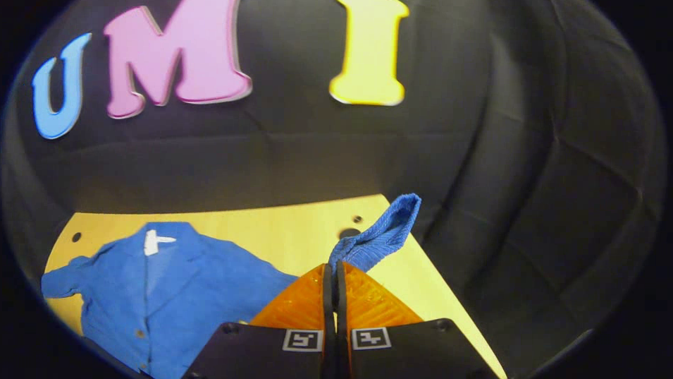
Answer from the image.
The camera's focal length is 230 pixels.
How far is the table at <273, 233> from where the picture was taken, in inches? Estimated at 19.6 inches.
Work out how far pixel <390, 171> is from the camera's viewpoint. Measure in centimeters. I'd say 60.4 centimeters.
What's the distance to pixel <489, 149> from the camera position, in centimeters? 58.6 centimeters from the camera.
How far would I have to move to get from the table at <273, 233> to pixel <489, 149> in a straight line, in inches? It's about 27.0 inches.
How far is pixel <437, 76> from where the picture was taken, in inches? The depth is 17.7 inches.
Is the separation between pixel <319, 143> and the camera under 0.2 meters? No
